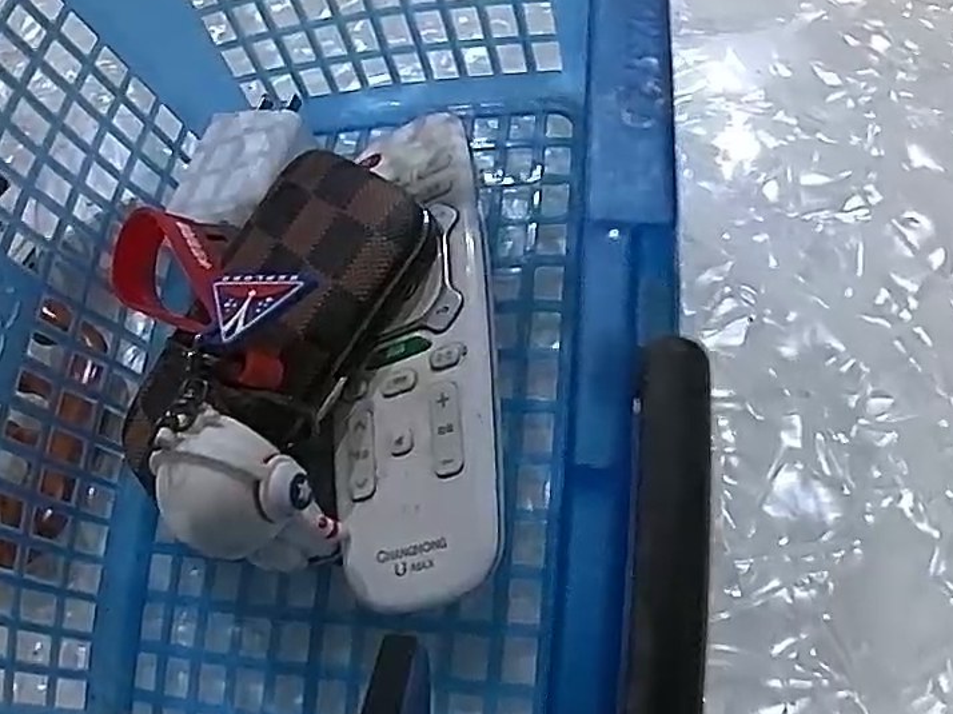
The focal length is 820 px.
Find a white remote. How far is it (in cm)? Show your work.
Position in the image: (417, 458)
Endpoints: (362, 369), (493, 364)
Size in pixels = sqrt((493 - 362)^2 + (369 - 364)^2) = 131 px
True size ≈ 3.3 cm
Distance = focal length * true size / size in pixels = 820 * 3.3 / 131 = 20.7 cm
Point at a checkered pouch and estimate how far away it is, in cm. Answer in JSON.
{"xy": [335, 223], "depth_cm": 20.4}
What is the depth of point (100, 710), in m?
0.21
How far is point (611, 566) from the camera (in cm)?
7.2
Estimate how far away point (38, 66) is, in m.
0.19
